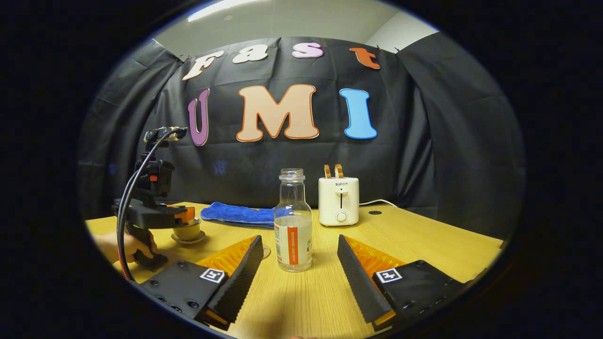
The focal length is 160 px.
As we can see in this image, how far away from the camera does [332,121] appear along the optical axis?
674 millimetres

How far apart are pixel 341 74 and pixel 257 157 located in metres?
0.704

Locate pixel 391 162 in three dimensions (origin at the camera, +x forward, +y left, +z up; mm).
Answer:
(686, -464, 66)

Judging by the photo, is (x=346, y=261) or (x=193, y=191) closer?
(x=346, y=261)

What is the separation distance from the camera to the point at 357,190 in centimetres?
46.3

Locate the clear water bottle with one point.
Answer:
[292, 226]

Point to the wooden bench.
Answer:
[424, 240]

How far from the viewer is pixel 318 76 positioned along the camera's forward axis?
0.660m

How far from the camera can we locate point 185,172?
67.5cm

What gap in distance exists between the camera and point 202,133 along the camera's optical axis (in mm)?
647

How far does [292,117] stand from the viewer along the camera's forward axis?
2.179 ft

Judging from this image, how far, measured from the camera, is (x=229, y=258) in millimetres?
91

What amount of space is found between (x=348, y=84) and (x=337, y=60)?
0.235m

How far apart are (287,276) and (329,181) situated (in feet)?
1.128

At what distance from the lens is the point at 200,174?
0.677 metres

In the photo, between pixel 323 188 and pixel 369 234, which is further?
pixel 323 188

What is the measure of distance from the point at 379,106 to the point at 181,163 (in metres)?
1.186

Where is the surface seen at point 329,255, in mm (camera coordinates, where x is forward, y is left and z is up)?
(284, -60, -207)
